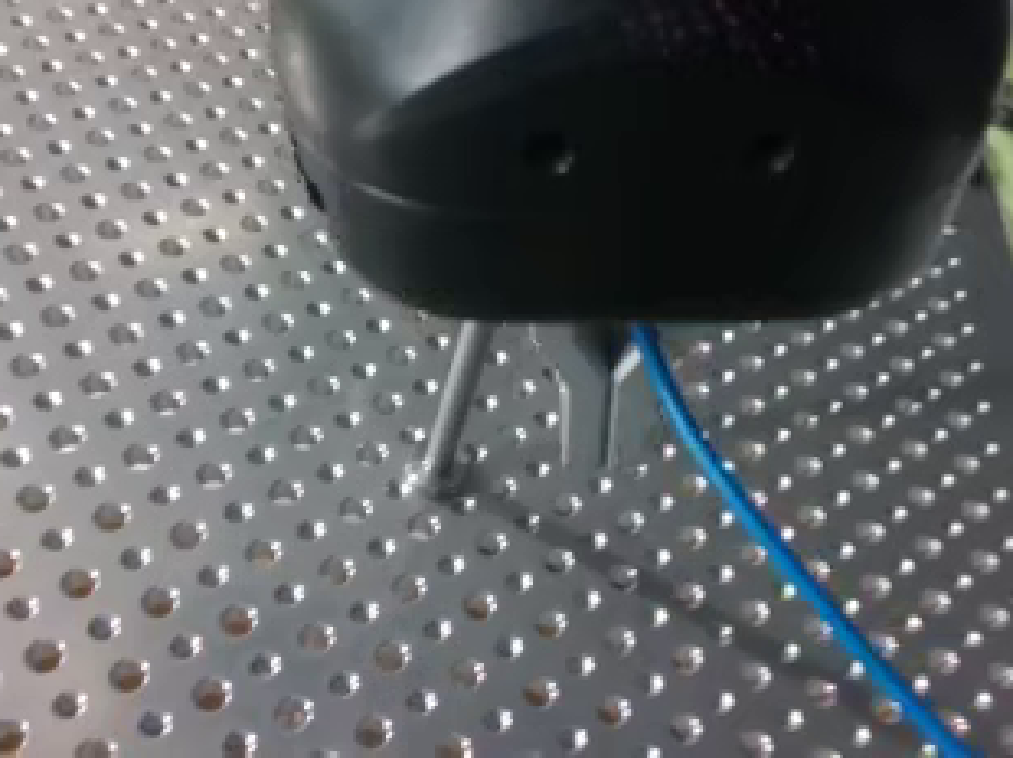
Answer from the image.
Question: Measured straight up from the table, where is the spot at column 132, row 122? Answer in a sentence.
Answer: Measured up from the table, the spot at column 132, row 122 is at 0.0 inches.

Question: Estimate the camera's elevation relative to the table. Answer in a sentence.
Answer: The camera is 9.8 inches above the table.

